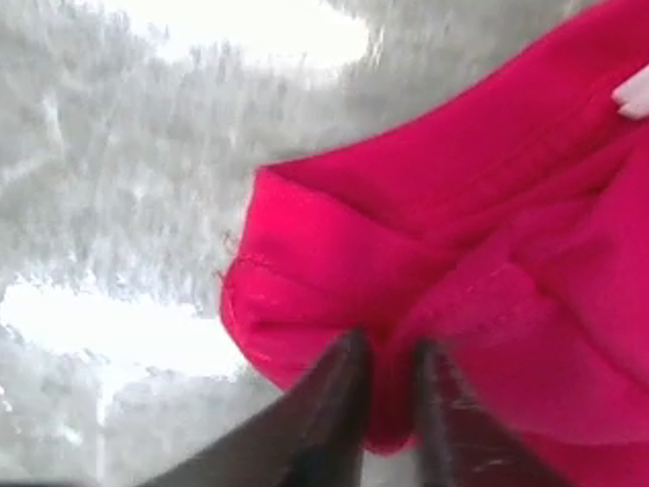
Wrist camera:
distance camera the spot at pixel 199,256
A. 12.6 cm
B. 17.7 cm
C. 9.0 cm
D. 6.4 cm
B.
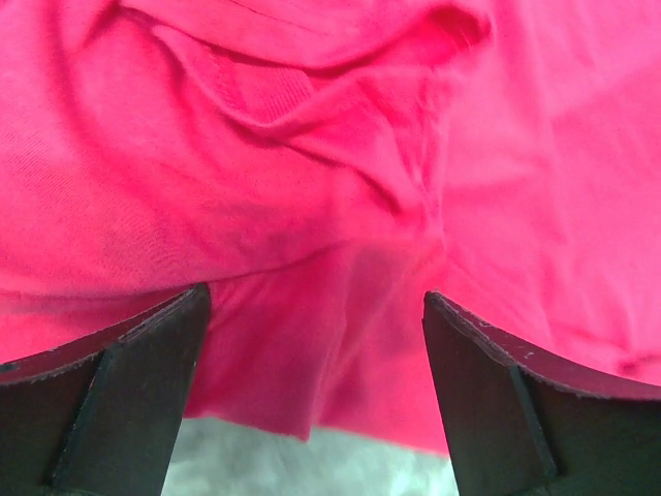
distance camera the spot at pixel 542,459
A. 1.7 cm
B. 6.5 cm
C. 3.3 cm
B.
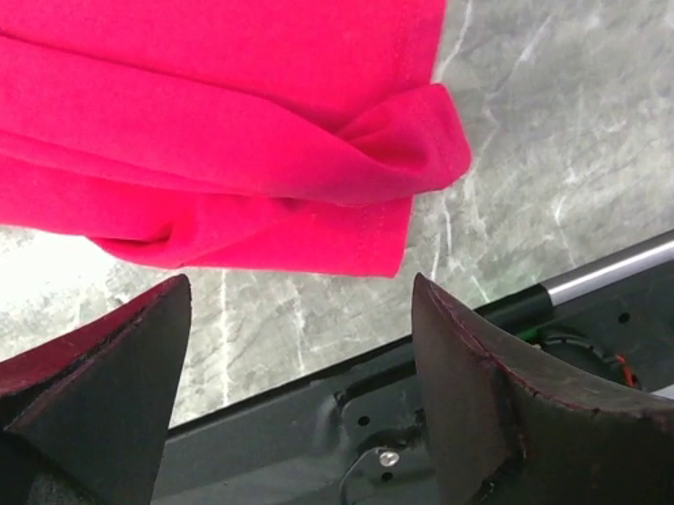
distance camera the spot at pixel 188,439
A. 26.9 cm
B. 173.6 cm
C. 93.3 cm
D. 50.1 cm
A.
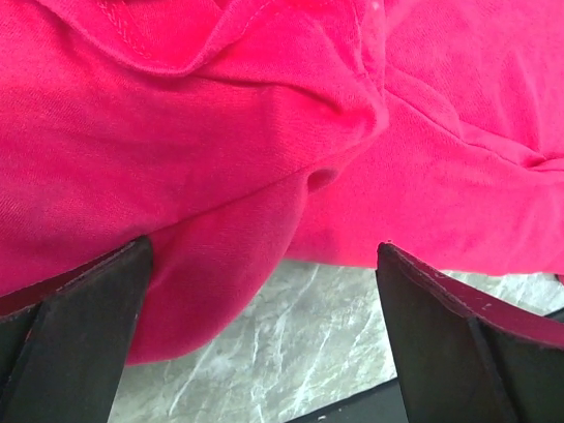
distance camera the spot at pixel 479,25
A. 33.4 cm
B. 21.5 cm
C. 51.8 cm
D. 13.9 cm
B.
